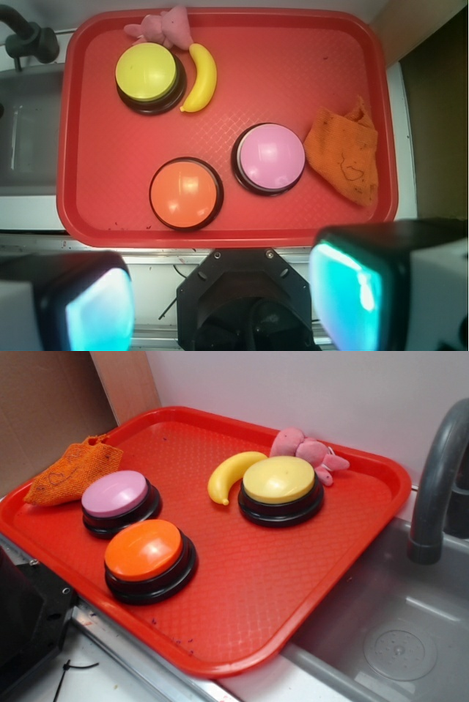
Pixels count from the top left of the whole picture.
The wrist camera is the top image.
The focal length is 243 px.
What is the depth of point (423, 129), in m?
0.29
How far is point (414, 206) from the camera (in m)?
0.30
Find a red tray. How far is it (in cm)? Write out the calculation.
Pixel: (293, 51)
Opposite edges: (60, 128), (392, 128)
Span in the image = 392 - 60 = 332 px
Actual span ≈ 41.9 cm
Depth = focal length · actual span / span in the image = 243 · 41.9 / 332 = 30.7 cm
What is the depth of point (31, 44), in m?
0.29
